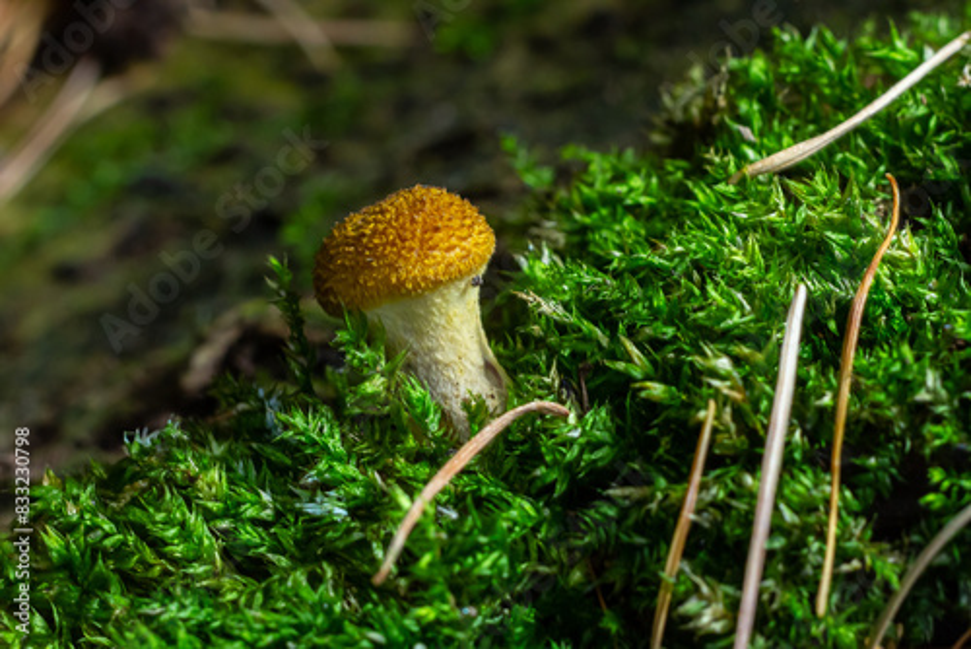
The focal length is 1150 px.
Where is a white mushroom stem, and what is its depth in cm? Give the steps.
Pixel: (445, 346)
Edge pixels: (416, 296), (492, 412)
Span in the image = √((492 − 416)² + (412 − 296)²) = 139 px
Real span ≈ 1.7 cm
Distance = focal length × real span ÷ span in the image = 1150 × 1.7 ÷ 139 = 14.1 cm
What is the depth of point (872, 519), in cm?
11.7
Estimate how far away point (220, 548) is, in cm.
12.9
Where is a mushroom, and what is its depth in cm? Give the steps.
Pixel: (420, 290)
Edge pixels: (373, 204), (494, 414)
Span in the image = √((494 − 373)² + (414 − 204)²) = 242 px
Real span ≈ 2.8 cm
Distance = focal length × real span ÷ span in the image = 1150 × 2.8 ÷ 242 = 13.3 cm
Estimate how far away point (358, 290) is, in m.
0.131
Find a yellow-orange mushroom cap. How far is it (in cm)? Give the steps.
Pixel: (401, 249)
Edge pixels: (315, 280), (484, 218)
Span in the image = √((484 − 315)² + (280 − 218)²) = 180 px
Real span ≈ 2.1 cm
Distance = focal length × real span ÷ span in the image = 1150 × 2.1 ÷ 180 = 13.4 cm
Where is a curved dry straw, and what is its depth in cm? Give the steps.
Pixel: (843, 403)
Edge pixels: (816, 613), (890, 177)
Span in the image = √((890 − 816)² + (613 − 177)²) = 442 px
Real span ≈ 4.9 cm
Distance = focal length × real span ÷ span in the image = 1150 × 4.9 ÷ 442 = 12.7 cm
